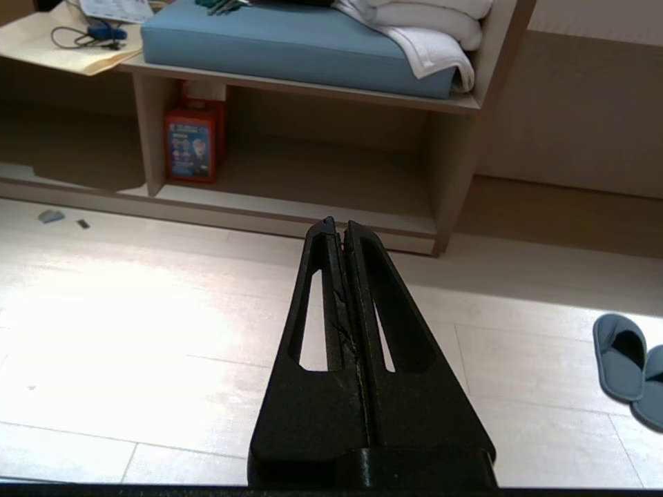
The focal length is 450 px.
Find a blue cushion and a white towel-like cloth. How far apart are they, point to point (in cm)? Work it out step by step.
Blue cushion: pixel (293, 42), depth ≈ 96.8 cm
White towel-like cloth: pixel (431, 49), depth ≈ 96.7 cm
Difference in the image plane ≈ 30.2 cm
Depth difference = 96.8 − 96.7 = 0.1 cm
Distance = √(difference in the image plane² + depth difference²) = √(30.2² + 0.1²) = 30.2 cm
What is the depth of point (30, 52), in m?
0.994
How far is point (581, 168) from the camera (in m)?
1.586
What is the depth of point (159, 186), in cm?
124.2
